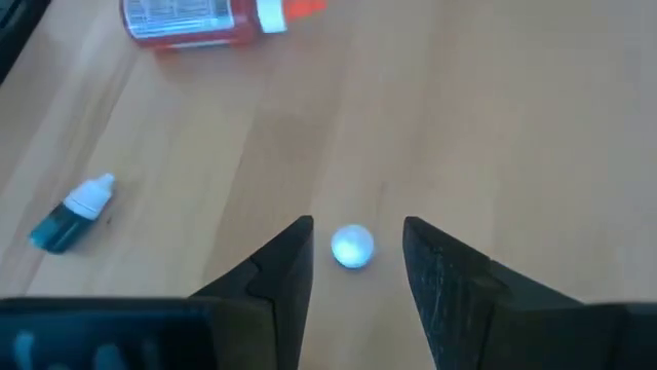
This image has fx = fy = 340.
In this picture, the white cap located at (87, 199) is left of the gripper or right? left
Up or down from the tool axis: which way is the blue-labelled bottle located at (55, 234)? down
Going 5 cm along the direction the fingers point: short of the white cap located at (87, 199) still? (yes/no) yes
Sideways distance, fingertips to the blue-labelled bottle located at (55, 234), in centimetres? 15.2 left
